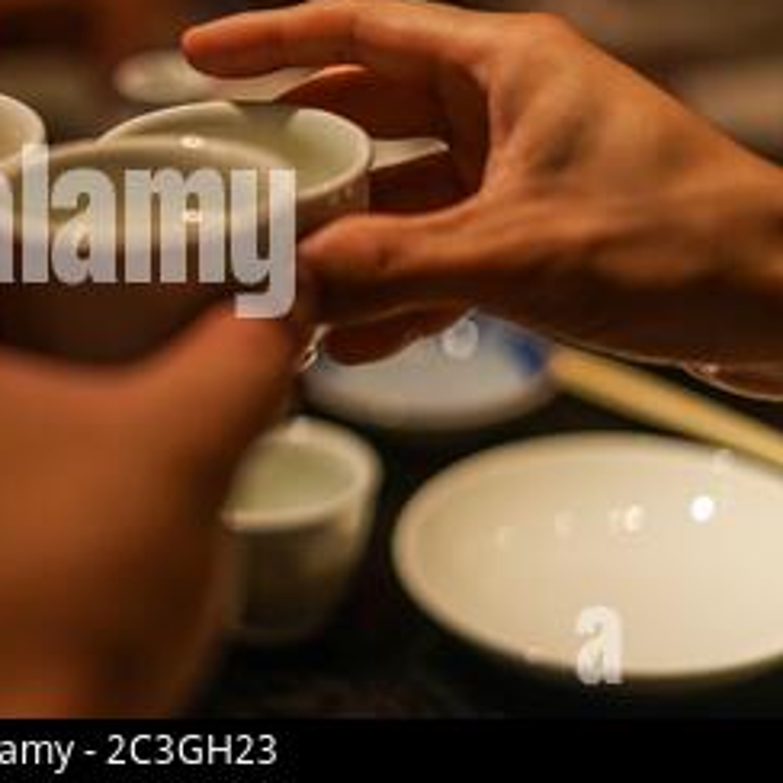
**For this image, determine the depth of the white plate @ x=441, y=383. (in cm) Tell me briefly.**
From the viewpoint of this photo, the white plate @ x=441, y=383 is 71.8 cm away.

